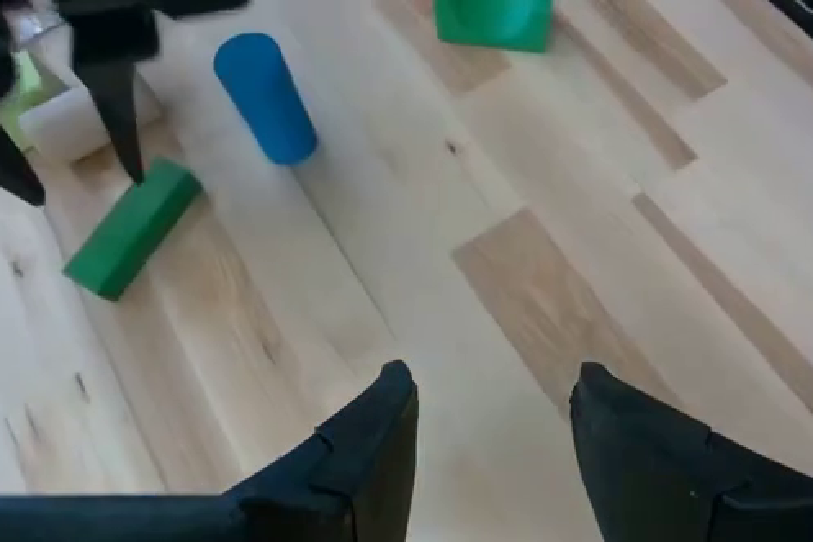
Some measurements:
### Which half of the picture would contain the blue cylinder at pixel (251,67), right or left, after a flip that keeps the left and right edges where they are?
left

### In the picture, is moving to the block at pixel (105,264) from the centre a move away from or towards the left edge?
towards

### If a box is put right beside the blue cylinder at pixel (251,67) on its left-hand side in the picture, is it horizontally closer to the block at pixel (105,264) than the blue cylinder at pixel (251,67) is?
yes

